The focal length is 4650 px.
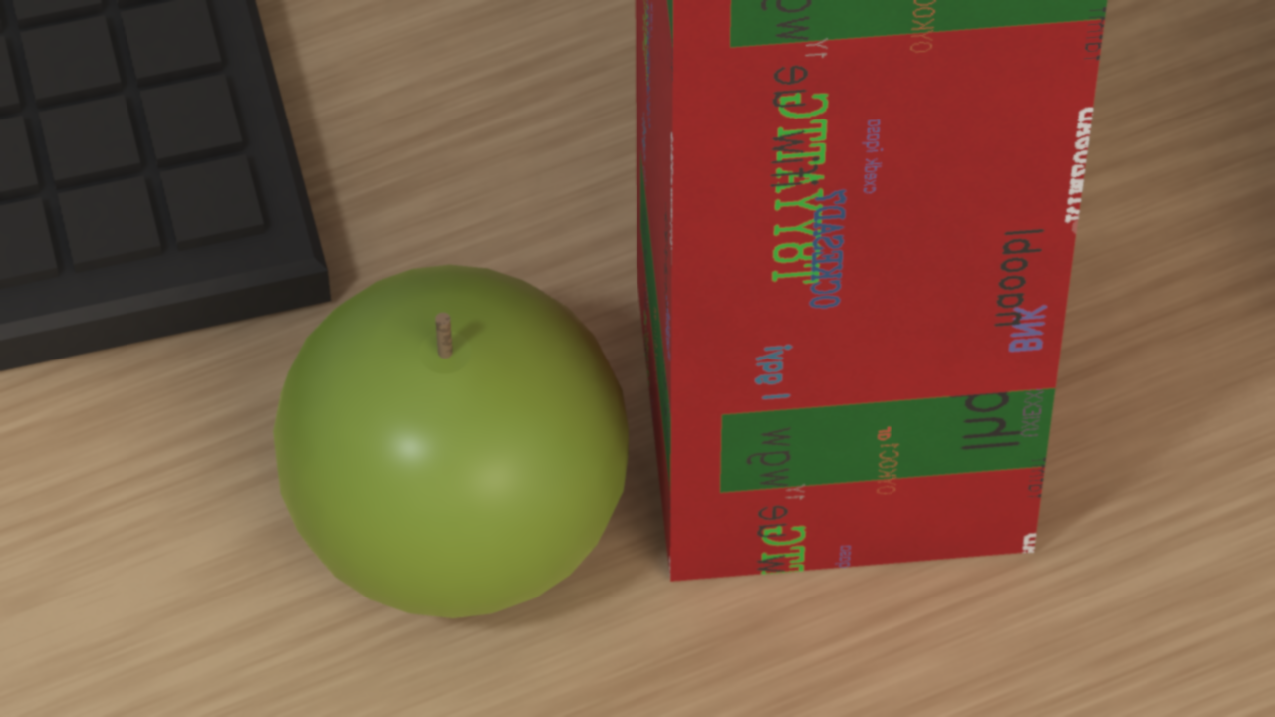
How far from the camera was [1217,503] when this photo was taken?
829 millimetres

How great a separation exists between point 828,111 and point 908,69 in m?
0.015

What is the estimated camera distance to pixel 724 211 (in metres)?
0.725

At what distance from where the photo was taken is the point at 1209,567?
2.695 feet

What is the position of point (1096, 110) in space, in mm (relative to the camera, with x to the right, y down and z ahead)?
(86, -47, 876)

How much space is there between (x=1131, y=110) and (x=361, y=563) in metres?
0.186

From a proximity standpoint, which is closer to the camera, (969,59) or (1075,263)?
(969,59)

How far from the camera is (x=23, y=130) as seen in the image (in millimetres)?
853

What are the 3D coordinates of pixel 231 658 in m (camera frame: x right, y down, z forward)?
(-0.071, 0.052, 0.812)

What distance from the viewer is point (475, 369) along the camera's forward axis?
2.551 feet

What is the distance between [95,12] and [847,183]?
0.204 meters

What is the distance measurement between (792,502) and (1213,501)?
8.1cm

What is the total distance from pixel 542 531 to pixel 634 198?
104 mm

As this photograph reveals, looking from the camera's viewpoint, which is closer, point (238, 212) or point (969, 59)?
point (969, 59)

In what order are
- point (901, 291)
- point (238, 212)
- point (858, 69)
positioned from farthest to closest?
point (238, 212)
point (901, 291)
point (858, 69)

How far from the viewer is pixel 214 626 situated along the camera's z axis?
81.5 centimetres

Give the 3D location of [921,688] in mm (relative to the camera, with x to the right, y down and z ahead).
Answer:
(49, 57, 808)

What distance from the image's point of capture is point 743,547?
2.662 ft

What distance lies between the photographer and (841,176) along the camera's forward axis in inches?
28.35

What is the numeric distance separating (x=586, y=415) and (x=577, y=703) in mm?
55

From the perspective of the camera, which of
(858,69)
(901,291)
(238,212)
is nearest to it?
(858,69)

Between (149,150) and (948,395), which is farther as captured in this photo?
(149,150)

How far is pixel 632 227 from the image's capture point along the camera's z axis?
862 mm
